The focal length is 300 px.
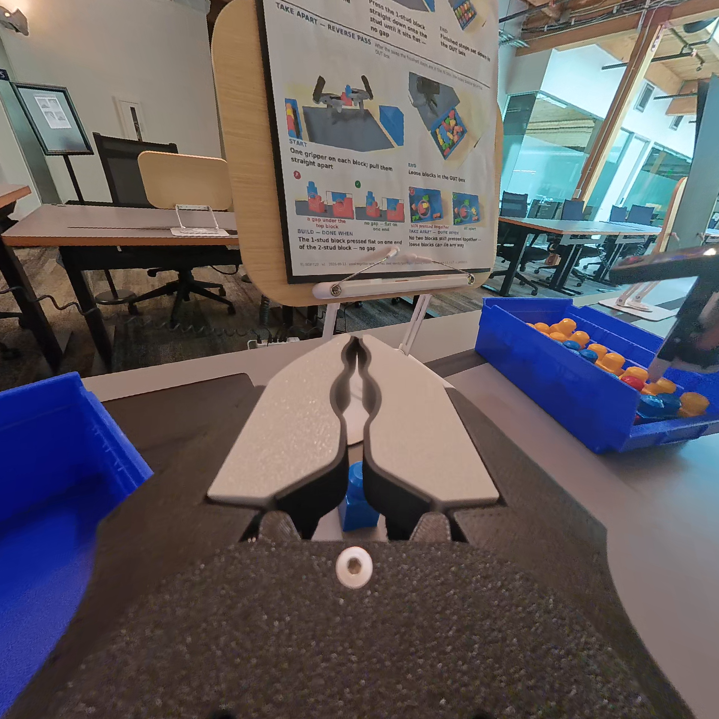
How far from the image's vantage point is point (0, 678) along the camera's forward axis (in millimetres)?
169

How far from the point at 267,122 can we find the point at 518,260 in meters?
3.49

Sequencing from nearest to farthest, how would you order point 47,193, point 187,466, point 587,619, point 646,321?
1. point 587,619
2. point 187,466
3. point 646,321
4. point 47,193

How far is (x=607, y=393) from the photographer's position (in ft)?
1.13

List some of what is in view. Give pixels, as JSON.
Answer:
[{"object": "blue one-stud block", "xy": [357, 501]}]

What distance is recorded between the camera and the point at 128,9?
4349mm

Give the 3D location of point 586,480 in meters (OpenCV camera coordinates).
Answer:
(0.255, 0.136, 0.339)

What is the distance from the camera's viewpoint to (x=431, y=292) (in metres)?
0.37

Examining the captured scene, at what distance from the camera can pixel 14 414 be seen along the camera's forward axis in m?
0.22

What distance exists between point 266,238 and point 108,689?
277mm

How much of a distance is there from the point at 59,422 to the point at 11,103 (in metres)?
6.04

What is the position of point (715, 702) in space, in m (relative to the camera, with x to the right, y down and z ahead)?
(0.228, 0.220, 0.194)

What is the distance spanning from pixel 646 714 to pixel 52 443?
1.165ft

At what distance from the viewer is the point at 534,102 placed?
4934 mm

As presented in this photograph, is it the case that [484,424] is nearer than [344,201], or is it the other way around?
[484,424]

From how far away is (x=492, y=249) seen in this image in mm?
405

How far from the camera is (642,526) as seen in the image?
298mm

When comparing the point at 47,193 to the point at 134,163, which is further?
the point at 47,193
